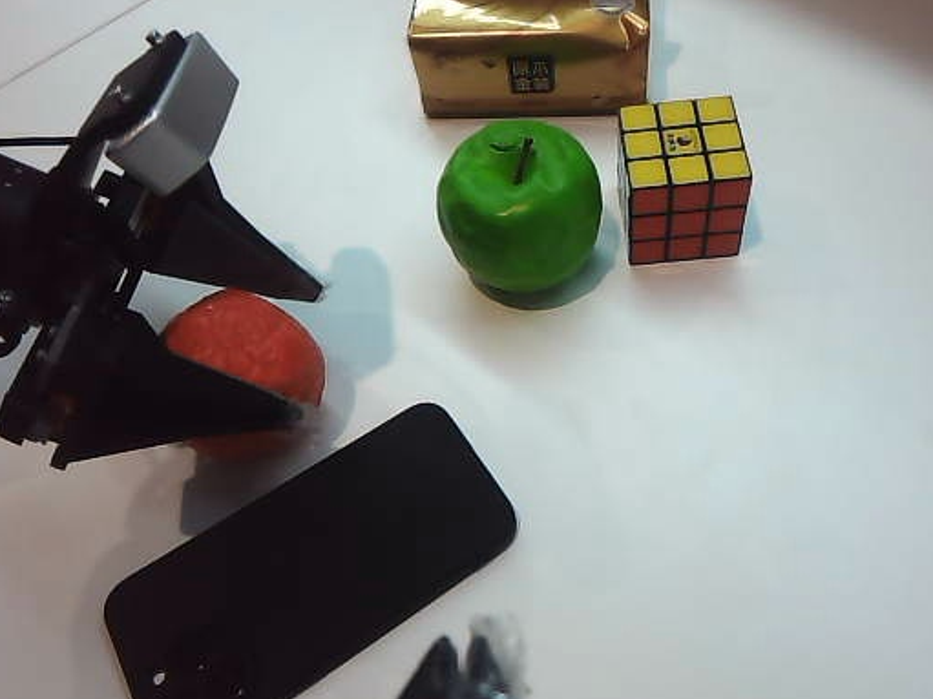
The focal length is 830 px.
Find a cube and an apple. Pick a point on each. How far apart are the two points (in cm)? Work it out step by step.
Cube: at (685, 172), depth: about 38.8 cm
Apple: at (519, 199), depth: about 37.3 cm
Difference across the image: about 7.9 cm
Depth difference = 38.8 - 37.3 = 1.5 cm
Distance = sqrt(difference across the image^2 + depth difference^2) = sqrt(7.9^2 + 1.5^2) = 8.0 cm
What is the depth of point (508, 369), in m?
0.40
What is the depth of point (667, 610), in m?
0.34
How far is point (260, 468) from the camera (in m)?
0.38
